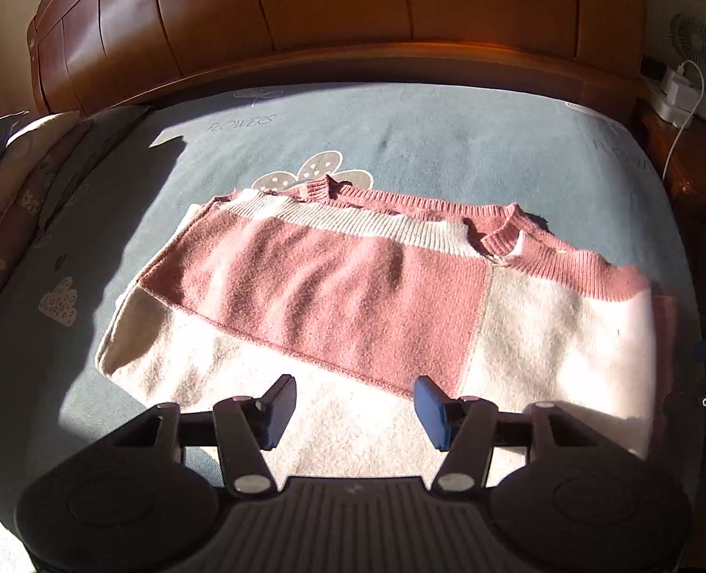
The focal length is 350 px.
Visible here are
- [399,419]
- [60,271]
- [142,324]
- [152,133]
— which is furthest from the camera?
[152,133]

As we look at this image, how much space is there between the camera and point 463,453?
0.07 m

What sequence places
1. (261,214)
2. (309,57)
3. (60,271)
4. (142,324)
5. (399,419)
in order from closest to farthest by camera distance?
(399,419)
(142,324)
(261,214)
(60,271)
(309,57)

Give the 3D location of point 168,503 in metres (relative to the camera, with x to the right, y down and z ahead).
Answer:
(-0.034, 0.039, 0.048)

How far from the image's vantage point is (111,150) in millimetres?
622

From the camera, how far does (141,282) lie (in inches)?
10.89

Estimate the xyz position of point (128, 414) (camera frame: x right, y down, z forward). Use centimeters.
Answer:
(-19.6, 10.9, 24.0)

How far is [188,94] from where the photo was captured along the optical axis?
0.62 meters

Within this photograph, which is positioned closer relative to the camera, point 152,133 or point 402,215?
point 402,215

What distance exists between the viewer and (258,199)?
13.24 inches

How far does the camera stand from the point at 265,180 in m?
0.38

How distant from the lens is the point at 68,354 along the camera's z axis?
11.45 inches

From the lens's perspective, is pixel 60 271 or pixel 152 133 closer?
pixel 60 271

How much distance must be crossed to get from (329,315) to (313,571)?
0.20 metres

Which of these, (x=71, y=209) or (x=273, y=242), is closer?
(x=273, y=242)

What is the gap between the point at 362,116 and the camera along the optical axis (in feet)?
1.39

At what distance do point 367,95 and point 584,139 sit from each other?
0.31 meters

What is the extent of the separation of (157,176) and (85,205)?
0.650ft

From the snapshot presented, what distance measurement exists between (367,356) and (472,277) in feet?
0.30

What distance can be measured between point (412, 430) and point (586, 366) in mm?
119

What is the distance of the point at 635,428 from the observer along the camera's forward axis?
14.8cm

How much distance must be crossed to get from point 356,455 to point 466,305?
0.12m

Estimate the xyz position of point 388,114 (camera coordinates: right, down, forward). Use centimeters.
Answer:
(4.7, -22.6, 41.6)
